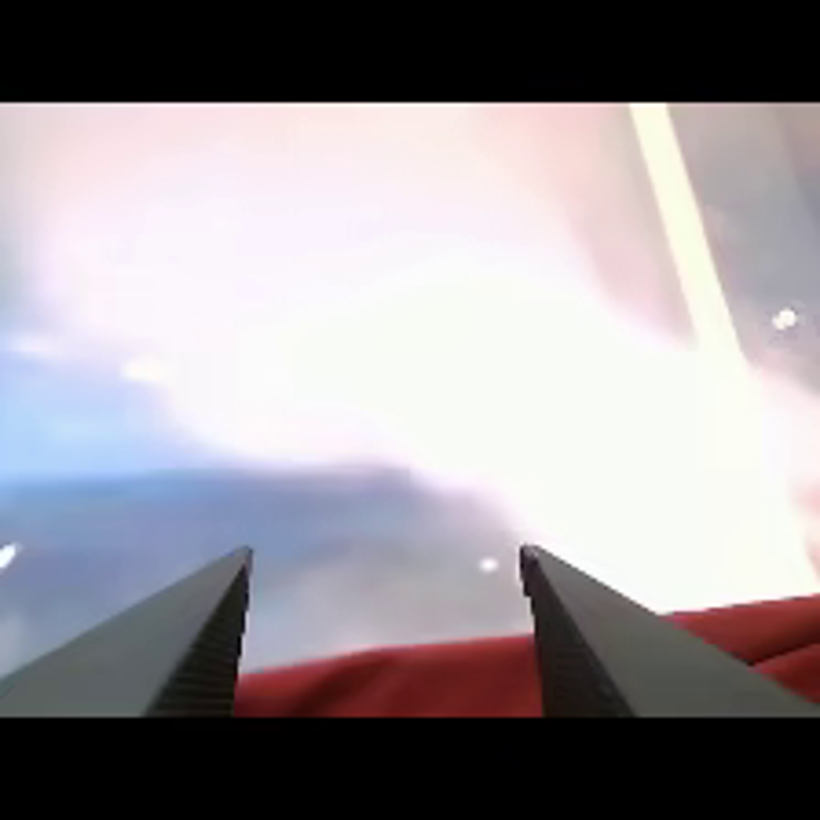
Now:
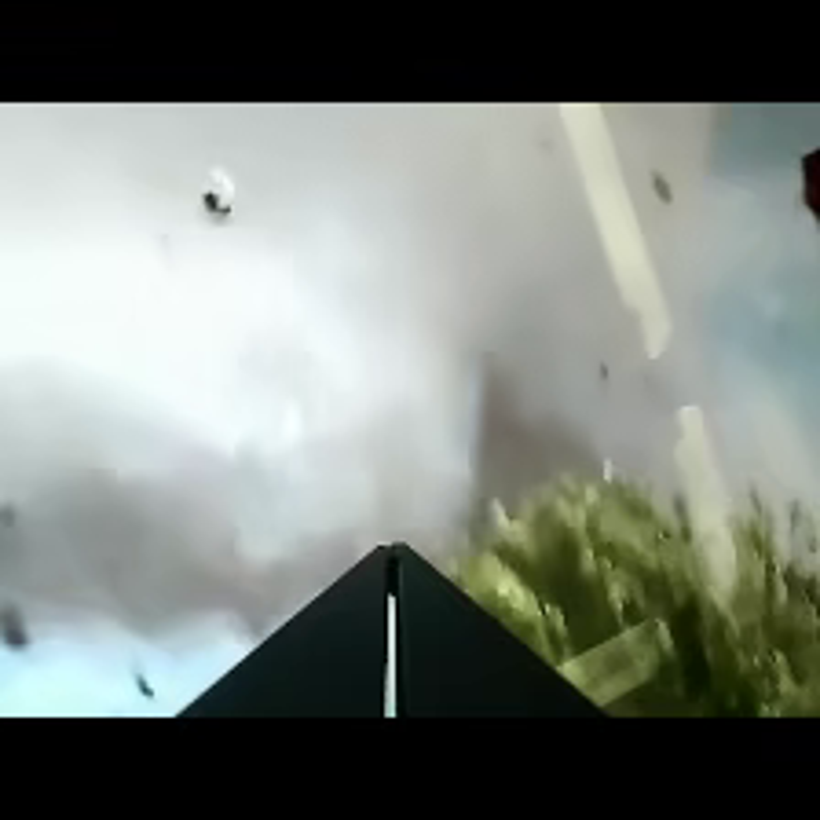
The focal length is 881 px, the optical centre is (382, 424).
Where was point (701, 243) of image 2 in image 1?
out of view
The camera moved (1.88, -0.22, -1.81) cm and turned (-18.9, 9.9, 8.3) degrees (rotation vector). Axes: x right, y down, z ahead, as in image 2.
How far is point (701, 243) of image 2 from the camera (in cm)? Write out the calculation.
Match in image 1: out of view, so can't triangulate
Depth ≈ 50.5 cm
